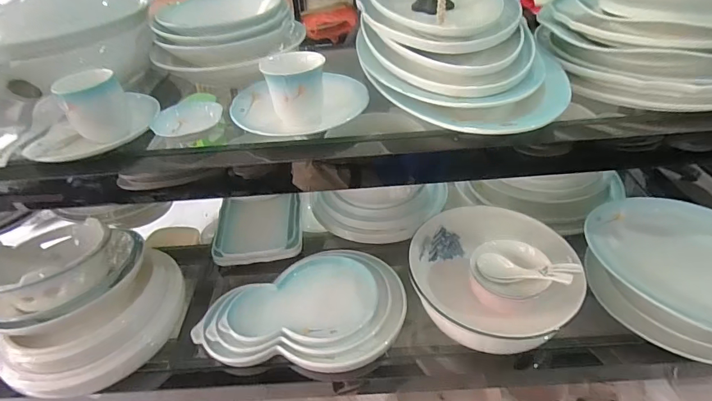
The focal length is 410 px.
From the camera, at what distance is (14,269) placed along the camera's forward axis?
0.710 meters

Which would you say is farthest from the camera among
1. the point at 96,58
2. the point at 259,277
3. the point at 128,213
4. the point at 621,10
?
the point at 259,277

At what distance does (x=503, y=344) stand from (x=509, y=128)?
0.328 meters

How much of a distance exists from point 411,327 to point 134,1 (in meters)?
0.816

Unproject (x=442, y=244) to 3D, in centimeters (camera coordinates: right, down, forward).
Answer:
(15.6, 7.8, 73.9)

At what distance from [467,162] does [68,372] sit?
138.8 cm

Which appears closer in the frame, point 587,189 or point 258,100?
point 258,100

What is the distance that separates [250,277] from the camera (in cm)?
108.9

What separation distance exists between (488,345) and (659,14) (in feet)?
1.650

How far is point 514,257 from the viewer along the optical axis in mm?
619

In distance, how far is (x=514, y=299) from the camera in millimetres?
600

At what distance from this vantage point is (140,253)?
724mm

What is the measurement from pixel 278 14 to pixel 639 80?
0.551 m

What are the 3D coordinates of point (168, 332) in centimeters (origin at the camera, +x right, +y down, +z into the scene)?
(-32.9, 23.1, 72.1)

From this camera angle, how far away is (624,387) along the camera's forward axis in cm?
77.8

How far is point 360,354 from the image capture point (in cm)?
66.6

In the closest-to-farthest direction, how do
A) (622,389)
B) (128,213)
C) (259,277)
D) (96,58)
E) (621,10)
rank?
(621,10), (96,58), (622,389), (128,213), (259,277)

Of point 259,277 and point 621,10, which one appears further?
point 259,277

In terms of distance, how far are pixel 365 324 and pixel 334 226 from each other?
0.303 metres

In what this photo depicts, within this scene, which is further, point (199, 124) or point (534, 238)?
point (534, 238)

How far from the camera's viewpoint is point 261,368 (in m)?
0.705

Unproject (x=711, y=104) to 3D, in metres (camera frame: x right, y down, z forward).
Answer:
(0.460, -0.125, 0.532)

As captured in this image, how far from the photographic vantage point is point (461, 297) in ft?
2.230
